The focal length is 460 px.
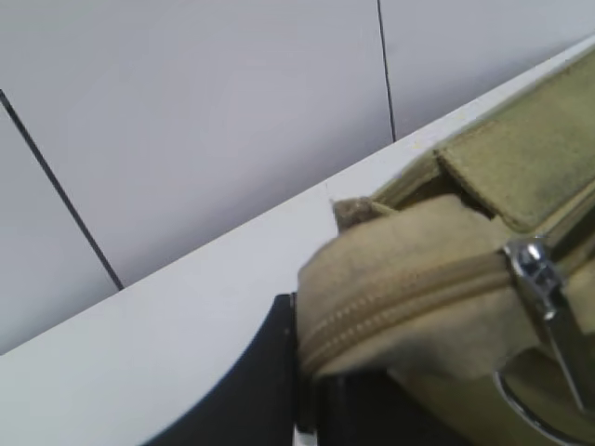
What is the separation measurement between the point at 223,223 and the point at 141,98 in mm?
158

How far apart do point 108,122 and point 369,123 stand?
305 mm

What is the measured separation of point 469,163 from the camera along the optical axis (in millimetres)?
129

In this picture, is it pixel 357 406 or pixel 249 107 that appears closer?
pixel 357 406

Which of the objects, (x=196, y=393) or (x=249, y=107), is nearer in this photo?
(x=196, y=393)

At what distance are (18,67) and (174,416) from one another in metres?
0.269

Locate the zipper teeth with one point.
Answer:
(400, 301)

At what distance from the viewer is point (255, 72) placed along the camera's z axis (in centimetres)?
44.5

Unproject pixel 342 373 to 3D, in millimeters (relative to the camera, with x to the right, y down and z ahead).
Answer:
(8, 29, 80)

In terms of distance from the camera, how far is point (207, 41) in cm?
40.7

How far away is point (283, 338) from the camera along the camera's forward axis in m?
0.093

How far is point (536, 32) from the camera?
0.676 metres

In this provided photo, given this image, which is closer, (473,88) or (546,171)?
(546,171)

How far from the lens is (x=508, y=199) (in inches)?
4.93

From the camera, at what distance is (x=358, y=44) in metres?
0.505

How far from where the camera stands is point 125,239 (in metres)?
0.432

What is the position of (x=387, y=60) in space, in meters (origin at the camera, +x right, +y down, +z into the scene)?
(0.105, -0.172, 0.538)

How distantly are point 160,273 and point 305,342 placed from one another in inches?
14.25
